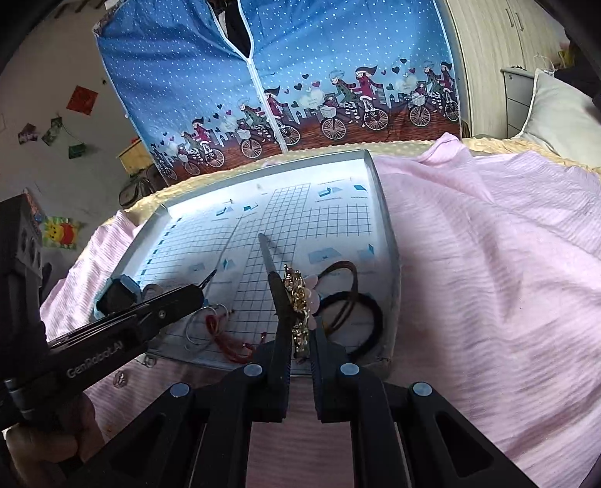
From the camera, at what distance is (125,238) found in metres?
0.362

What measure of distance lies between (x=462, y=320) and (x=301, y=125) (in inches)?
35.50

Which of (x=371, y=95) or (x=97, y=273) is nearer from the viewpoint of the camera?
(x=97, y=273)

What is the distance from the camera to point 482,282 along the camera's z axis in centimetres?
12.9

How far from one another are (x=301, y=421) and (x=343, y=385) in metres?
0.070

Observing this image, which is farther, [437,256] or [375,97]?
[375,97]

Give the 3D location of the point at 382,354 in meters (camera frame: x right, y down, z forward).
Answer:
(0.040, 0.052, 0.099)

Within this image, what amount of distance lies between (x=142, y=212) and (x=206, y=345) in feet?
1.379

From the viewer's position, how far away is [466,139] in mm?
379

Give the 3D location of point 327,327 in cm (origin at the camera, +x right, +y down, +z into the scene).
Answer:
(1.8, 5.6, 15.1)

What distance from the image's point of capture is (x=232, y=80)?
0.752 metres

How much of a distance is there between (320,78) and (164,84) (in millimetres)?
705

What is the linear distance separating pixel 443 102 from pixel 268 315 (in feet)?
3.292

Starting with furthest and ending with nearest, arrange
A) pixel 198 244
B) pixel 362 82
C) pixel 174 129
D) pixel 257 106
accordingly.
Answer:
pixel 174 129 → pixel 257 106 → pixel 362 82 → pixel 198 244

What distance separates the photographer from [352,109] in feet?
2.525

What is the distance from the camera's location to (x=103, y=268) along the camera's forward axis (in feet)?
1.032

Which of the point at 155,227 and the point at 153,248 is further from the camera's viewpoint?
the point at 155,227

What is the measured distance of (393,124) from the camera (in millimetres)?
781

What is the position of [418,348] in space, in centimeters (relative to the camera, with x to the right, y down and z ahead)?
(7.2, 6.1, 11.9)

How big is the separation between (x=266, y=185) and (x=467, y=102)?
0.977 metres

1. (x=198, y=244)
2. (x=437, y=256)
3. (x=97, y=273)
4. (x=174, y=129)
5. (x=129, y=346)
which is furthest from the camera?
(x=174, y=129)

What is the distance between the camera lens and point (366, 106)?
2.462 feet

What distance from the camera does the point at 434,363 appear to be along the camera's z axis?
0.357ft
